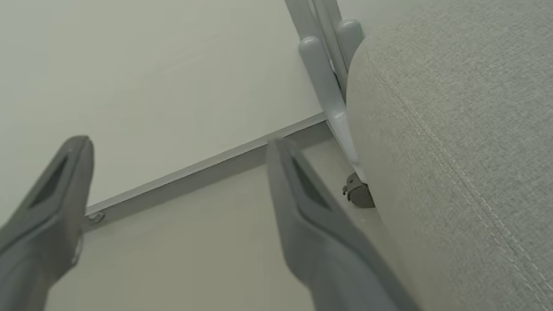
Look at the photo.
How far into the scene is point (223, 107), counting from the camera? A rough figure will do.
84cm

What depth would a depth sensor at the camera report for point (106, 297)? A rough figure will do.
82cm

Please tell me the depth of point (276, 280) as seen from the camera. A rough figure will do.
73cm

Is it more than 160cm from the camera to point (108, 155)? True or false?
False

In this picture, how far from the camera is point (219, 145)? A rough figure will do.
89cm

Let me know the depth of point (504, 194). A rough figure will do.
31cm

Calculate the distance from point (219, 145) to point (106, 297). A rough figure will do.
37cm

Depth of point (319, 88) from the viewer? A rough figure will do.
84cm

